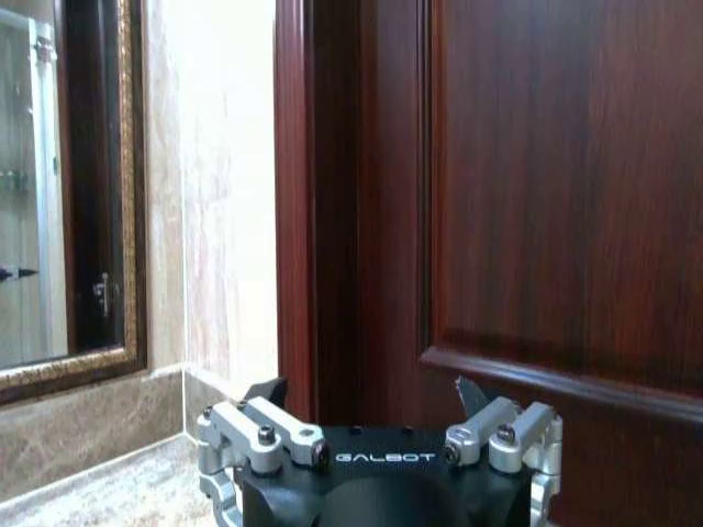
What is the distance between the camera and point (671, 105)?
356 millimetres

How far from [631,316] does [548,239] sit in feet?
0.337

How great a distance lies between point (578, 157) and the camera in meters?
0.408

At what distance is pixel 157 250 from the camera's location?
795mm

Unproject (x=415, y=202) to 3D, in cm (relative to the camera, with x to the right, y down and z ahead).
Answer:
(9.2, -7.4, 54.5)

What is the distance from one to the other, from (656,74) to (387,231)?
1.150 feet

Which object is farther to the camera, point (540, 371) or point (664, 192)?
point (540, 371)

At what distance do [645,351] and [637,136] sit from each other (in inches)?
6.71

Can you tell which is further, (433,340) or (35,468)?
(35,468)

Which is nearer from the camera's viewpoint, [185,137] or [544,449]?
[544,449]

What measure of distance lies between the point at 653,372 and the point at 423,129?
358 millimetres

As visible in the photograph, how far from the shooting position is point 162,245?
80.6cm

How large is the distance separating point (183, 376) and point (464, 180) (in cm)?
69.8

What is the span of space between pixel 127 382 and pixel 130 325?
0.297 ft

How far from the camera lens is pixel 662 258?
0.363m

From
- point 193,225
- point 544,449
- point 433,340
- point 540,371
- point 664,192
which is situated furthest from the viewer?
point 193,225

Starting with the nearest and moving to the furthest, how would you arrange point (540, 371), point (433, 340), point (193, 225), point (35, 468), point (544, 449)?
point (544, 449), point (540, 371), point (433, 340), point (35, 468), point (193, 225)

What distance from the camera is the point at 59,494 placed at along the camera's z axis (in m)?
0.609

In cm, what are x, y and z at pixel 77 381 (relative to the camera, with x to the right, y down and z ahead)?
(-53.0, 16.4, 67.1)

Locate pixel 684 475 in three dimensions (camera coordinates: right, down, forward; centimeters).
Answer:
(32.9, 15.7, 35.6)

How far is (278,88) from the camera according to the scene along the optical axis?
0.561 m

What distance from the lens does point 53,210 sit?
1.530m

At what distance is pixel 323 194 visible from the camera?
56.4 cm
